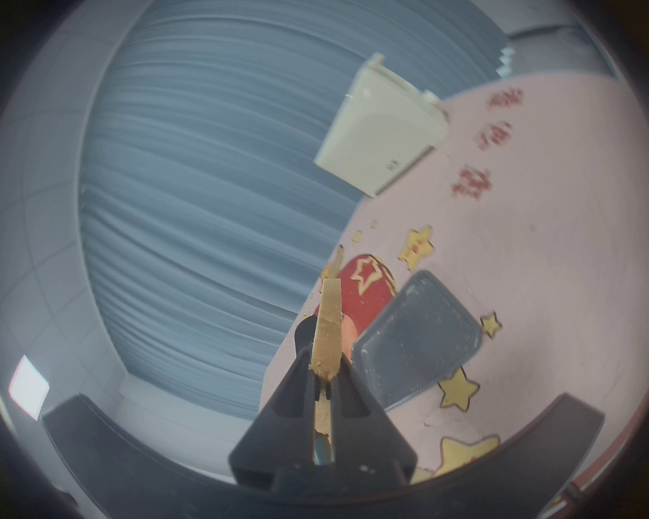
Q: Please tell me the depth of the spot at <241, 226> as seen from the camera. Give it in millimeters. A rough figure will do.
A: 931 millimetres
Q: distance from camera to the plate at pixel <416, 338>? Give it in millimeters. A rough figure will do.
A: 160 millimetres
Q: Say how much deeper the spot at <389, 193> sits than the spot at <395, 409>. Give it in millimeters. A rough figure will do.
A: 195 millimetres
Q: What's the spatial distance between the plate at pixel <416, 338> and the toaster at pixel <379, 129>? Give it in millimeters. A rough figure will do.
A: 303 millimetres
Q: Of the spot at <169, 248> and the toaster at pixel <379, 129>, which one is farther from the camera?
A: the spot at <169, 248>
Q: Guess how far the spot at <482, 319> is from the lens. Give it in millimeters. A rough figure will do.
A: 108 millimetres
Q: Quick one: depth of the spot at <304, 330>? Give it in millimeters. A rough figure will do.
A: 330 millimetres
